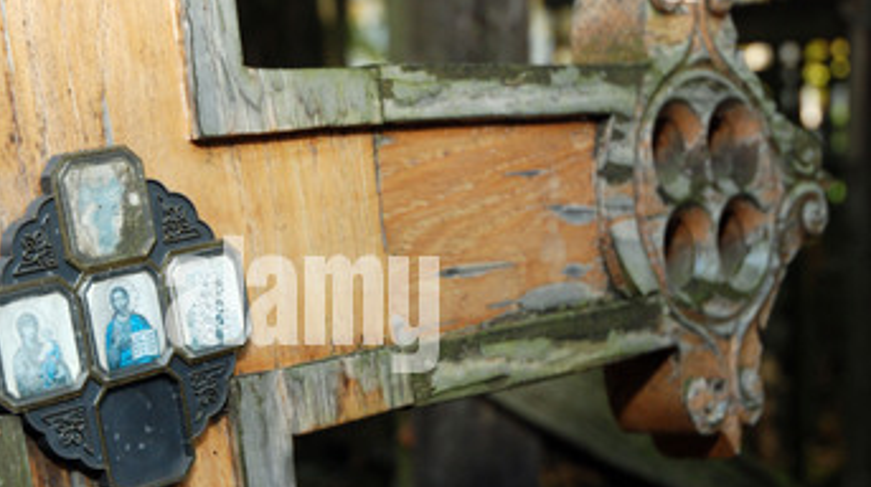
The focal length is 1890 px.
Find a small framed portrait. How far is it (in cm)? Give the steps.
Pixel: (105, 209)
Edges: (95, 153), (115, 262)
Span in the image = √((115 − 95)² + (262 − 153)²) = 111 px
Physical span ≈ 3.2 cm
Depth = focal length × physical span ÷ span in the image = 1890 × 3.2 ÷ 111 = 54.5 cm
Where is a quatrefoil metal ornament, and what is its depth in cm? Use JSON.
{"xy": [113, 323], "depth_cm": 55.4}
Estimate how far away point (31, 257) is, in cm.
53.4
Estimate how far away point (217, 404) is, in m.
0.576
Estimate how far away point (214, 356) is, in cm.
57.6
